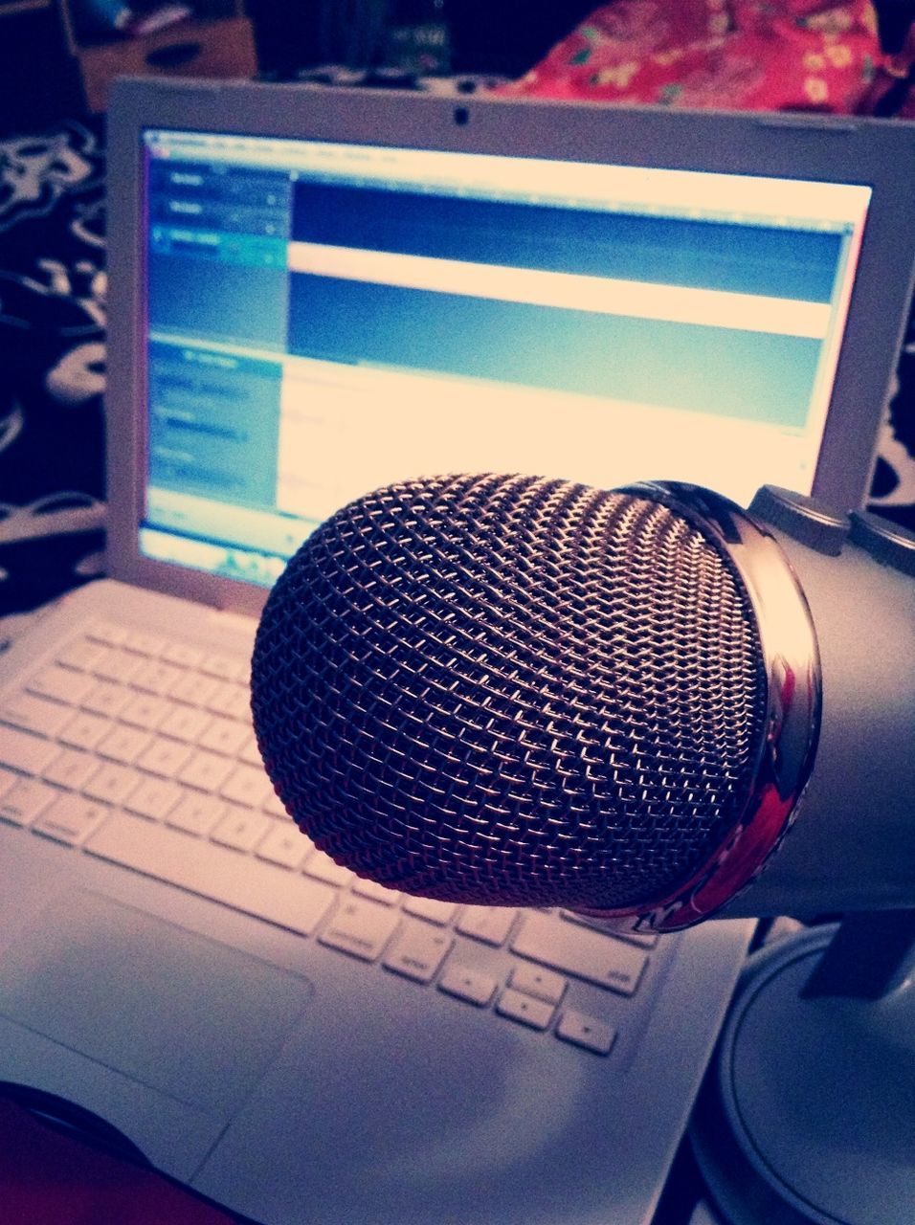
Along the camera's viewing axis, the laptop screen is 0.516 m out.
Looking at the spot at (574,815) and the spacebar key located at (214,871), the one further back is the spacebar key located at (214,871).
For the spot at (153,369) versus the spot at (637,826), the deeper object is the spot at (153,369).
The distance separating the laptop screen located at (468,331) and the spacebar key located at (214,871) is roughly 0.213 m.
